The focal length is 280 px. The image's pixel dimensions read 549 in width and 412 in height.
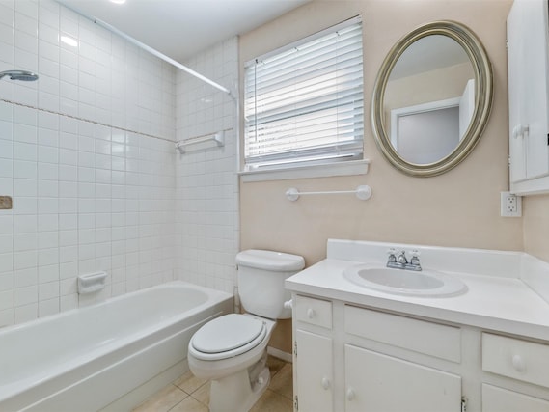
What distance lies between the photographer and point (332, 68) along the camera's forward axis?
1752 millimetres

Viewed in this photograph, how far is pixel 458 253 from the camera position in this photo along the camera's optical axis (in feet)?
4.45

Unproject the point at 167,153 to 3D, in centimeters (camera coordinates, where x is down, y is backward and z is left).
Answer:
(-47, -248, 98)

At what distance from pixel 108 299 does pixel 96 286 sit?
16 centimetres

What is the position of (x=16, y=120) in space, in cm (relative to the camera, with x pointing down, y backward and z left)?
(-51, -158, 152)

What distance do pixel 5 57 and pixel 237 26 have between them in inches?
56.7

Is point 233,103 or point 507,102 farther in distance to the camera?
point 233,103

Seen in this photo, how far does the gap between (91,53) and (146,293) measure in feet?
6.06

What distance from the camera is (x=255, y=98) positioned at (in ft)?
6.82

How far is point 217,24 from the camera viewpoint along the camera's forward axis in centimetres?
199

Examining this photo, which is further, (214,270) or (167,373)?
(214,270)

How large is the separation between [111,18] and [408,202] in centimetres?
231

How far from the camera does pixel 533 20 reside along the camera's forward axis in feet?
3.15

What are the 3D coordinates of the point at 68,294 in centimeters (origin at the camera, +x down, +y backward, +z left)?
(59, -180, 138)

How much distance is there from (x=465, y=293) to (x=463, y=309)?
0.17 meters

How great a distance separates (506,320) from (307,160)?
50.5 inches

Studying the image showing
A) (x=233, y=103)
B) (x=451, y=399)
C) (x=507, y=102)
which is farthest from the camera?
(x=233, y=103)

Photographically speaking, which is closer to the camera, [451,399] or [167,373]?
[451,399]

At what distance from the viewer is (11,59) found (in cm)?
156

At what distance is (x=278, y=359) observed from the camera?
196 cm

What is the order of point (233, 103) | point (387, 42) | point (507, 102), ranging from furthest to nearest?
point (233, 103) → point (387, 42) → point (507, 102)

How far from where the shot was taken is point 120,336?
1979 millimetres

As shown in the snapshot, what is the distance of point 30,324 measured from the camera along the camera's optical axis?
63.0 inches
